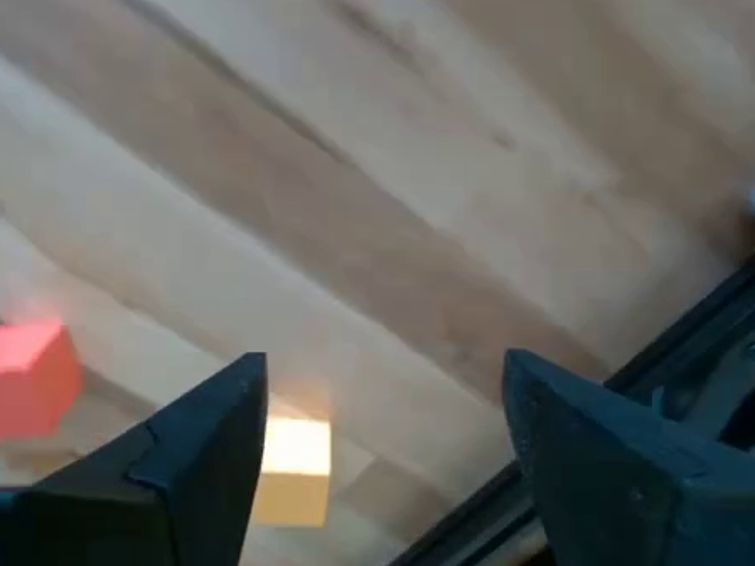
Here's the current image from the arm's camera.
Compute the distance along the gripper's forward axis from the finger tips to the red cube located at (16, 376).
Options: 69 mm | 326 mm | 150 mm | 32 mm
69 mm
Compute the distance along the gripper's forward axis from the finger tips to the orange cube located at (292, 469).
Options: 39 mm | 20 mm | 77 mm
77 mm
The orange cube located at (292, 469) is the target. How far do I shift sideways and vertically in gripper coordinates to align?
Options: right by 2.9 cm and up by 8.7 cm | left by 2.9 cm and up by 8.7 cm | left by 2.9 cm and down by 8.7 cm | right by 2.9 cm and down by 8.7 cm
left by 2.9 cm and down by 8.7 cm
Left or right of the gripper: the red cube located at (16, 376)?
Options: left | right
left
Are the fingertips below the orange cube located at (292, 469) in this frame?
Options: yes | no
no
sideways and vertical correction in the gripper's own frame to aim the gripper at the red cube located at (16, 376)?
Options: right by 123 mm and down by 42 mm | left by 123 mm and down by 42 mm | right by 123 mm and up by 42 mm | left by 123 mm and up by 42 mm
left by 123 mm and down by 42 mm
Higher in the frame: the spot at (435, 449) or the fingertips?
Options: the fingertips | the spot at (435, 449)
the fingertips
